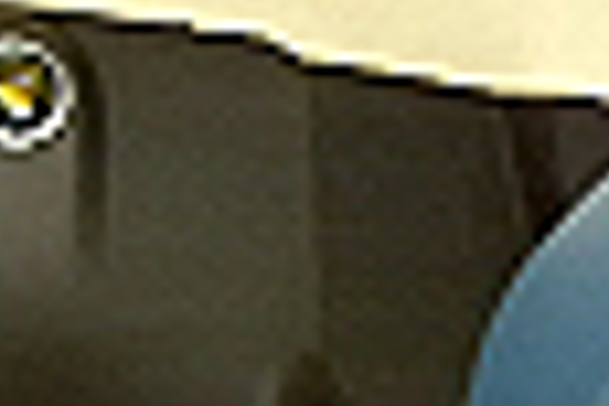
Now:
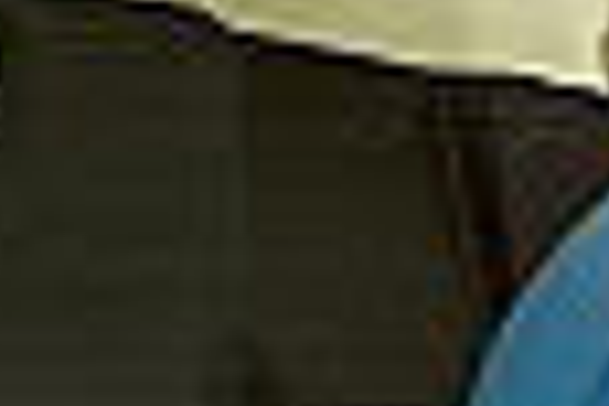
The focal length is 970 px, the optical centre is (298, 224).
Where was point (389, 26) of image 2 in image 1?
[446, 50]
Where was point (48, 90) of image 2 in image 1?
[124, 123]
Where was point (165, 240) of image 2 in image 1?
[238, 267]
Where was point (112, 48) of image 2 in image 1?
[184, 81]
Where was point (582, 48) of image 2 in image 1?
out of view
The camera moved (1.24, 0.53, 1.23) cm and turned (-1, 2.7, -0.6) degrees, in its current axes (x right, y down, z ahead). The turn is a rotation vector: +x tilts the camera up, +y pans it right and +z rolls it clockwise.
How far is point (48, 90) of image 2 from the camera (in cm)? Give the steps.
Match in image 1: (124, 123)
Lens distortion: small
Corrected for the turn = (124, 123) rotated by (1, -2.7, 0.6) degrees = (77, 103)
Parallax in x = 77 - 48 = 29 px
Pixels from centre = 77 - 298 = -221 px
Depth = (focal length · move right - pixels from centre · move ahead) / parallax = (970 · 1.24 - (-221) · 1.23) / 29 = (1202.8 - (-271.83)) / 29 = 1474.63 / 29 = 50.8 cm
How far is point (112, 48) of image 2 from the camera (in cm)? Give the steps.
Match in image 1: (184, 81)
Lens distortion: small
Corrected for the turn = (184, 81) rotated by (1, -2.7, 0.6) degrees = (139, 61)
Parallax in x = 139 - 112 = 27 px
Pixels from centre = 139 - 298 = -159 px
Depth = (focal length · move right - pixels from centre · move ahead) / parallax = (970 · 1.24 - (-159) · 1.23) / 27 = (1202.8 - (-195.57)) / 27 = 1398.37 / 27 = 51.8 cm
